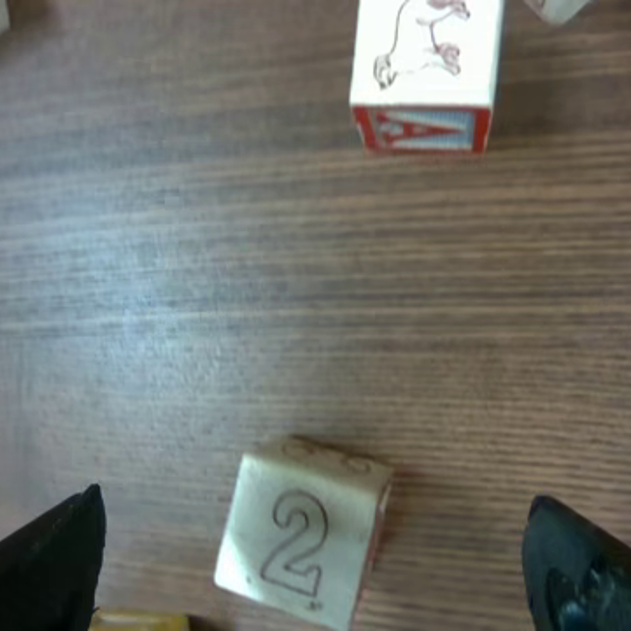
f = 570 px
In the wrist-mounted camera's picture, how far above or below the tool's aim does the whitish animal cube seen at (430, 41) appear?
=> 3 inches up
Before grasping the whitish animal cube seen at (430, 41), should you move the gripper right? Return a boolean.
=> True
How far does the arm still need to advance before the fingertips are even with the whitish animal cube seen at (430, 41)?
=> Approx. 2 inches
